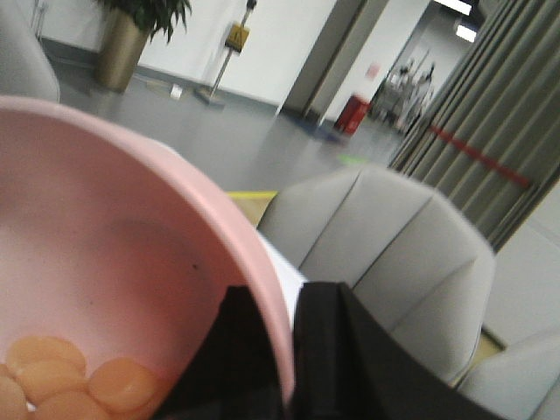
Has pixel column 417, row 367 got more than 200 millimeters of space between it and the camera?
No.
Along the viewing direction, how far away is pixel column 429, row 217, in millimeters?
Approx. 913 millimeters.
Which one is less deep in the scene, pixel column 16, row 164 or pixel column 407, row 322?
Pixel column 16, row 164.
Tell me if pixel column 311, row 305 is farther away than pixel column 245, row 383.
Yes.
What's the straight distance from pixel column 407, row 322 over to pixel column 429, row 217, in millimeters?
Approx. 223 millimeters.
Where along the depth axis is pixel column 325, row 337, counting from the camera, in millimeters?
Approx. 91 millimeters.
